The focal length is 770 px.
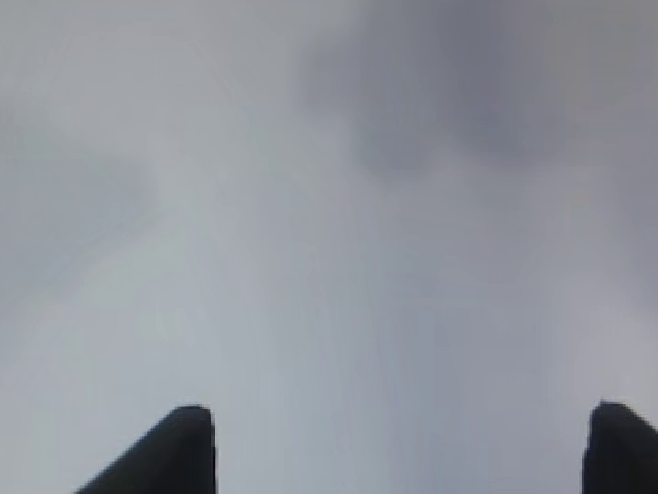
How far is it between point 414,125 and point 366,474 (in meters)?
0.130

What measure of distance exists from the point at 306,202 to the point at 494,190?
0.230ft

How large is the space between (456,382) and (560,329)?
0.045m

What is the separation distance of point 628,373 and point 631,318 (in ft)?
0.071

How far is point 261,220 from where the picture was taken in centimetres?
27.9

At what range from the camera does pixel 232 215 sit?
27.8cm

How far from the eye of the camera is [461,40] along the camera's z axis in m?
0.282

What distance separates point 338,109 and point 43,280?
11.7cm

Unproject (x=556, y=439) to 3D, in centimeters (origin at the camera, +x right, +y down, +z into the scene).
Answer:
(8.7, 7.4, 29.2)

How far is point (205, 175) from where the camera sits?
0.277 meters

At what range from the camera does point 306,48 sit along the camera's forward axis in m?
0.278

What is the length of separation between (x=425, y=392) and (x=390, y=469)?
31 millimetres

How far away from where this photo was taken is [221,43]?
0.275 m

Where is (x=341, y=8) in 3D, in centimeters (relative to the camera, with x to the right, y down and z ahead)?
(0.5, -8.5, 27.8)

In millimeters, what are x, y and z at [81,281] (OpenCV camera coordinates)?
(-85, 12, 275)

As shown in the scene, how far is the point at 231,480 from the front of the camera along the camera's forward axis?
11.11 inches

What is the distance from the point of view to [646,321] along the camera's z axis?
0.293 meters

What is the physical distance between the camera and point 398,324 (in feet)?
0.934
